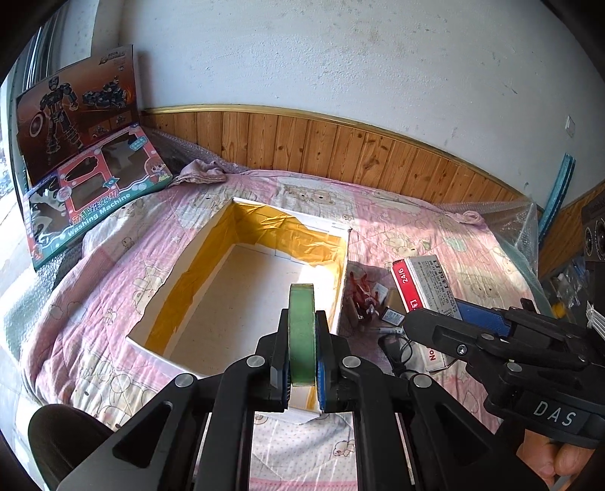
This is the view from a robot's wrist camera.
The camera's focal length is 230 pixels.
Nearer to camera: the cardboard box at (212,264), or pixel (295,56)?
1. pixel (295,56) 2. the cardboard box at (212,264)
2
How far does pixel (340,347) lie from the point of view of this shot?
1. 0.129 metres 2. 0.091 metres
2
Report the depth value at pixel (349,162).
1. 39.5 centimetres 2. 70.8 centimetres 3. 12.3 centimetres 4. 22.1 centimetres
2
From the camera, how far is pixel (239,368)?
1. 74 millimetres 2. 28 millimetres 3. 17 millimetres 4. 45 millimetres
1
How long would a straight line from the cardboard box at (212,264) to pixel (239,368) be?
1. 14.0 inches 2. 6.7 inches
1
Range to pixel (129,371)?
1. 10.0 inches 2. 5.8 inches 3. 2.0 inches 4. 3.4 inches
1
